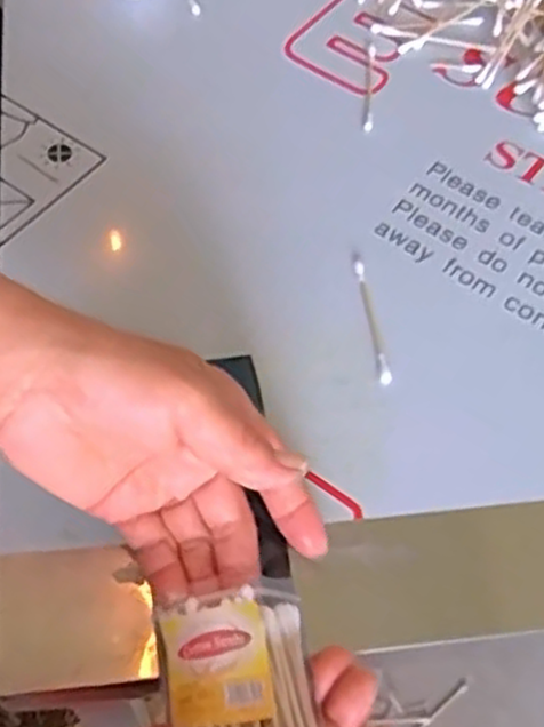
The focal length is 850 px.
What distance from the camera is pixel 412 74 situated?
53.8 cm

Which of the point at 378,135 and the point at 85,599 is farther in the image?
the point at 378,135

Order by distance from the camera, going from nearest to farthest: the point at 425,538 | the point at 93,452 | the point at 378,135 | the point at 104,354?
the point at 104,354, the point at 93,452, the point at 425,538, the point at 378,135

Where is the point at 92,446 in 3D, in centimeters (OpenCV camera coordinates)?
(-7.0, 3.2, 32.5)

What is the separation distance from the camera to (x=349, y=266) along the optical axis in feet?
1.488

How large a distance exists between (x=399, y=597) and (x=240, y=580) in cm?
7.0

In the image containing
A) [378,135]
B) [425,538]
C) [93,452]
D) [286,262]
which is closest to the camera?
[93,452]

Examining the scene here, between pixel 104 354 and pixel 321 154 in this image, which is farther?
pixel 321 154

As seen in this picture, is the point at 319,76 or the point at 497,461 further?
the point at 319,76

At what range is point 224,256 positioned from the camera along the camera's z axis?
1.496 ft

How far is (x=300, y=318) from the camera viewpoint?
438 mm

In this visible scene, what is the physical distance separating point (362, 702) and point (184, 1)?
0.441 m

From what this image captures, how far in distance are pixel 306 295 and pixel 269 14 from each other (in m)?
0.223

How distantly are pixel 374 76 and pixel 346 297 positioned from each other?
17.0 cm

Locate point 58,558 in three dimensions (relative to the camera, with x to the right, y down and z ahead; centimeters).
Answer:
(-9.1, 8.4, 35.8)

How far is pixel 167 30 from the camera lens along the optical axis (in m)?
0.552

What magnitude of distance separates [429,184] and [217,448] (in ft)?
0.812

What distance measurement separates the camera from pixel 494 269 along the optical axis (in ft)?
1.509

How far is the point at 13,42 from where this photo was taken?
1.700 ft

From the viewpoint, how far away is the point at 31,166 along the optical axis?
47.6 centimetres

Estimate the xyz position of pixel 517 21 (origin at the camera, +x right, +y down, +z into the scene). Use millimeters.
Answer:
(153, -215, 548)

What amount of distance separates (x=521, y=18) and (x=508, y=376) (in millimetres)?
256

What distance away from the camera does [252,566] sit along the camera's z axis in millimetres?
344
